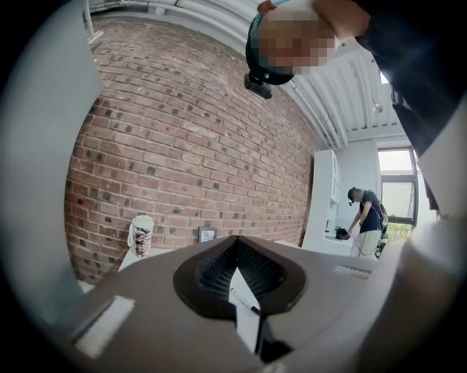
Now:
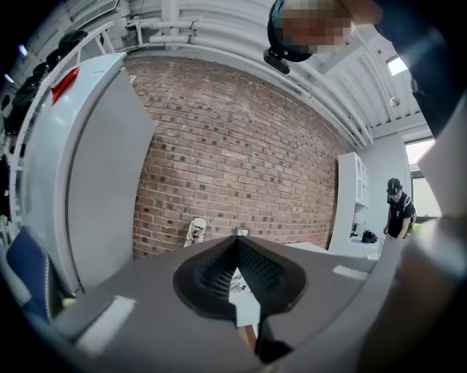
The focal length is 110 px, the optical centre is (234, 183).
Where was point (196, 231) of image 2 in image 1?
[139, 235]
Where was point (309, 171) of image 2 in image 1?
[287, 163]
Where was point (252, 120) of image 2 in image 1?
[229, 94]
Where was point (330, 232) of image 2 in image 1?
[304, 228]
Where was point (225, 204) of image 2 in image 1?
[182, 196]
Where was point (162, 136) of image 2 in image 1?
[109, 100]
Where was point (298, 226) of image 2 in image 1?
[273, 223]
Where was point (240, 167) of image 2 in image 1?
[207, 148]
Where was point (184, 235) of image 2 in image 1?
[126, 239]
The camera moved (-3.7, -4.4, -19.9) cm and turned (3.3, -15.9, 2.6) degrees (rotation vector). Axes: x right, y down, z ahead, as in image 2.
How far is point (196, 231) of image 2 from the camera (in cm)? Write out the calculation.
In image 1: (139, 235)
Lens distortion: too large to triangulate
Depth by eye ≈ 61.2 cm
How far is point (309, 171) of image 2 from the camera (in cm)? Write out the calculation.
In image 1: (287, 163)
Lens distortion: too large to triangulate
Depth by eye ≈ 105.2 cm
